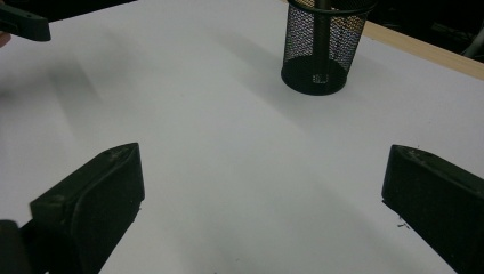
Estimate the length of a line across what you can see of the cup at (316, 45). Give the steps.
Actual size ≈ 7.7 cm
Edges: (286, 42), (356, 49)
Apparent size = sqrt((356 - 286)^2 + (49 - 42)^2) = 70 px
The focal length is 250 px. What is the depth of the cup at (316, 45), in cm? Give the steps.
Distance from the camera = focal length * actual size / apparent size = 250 * 7.7 / 70 = 27.5 cm
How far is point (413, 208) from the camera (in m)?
0.077
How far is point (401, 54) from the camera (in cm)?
35.1
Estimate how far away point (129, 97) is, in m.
0.305
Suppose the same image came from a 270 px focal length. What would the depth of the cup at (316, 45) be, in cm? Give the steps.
Distance from the camera = focal length * actual size / apparent size = 270 * 7.7 / 70 = 29.7 cm
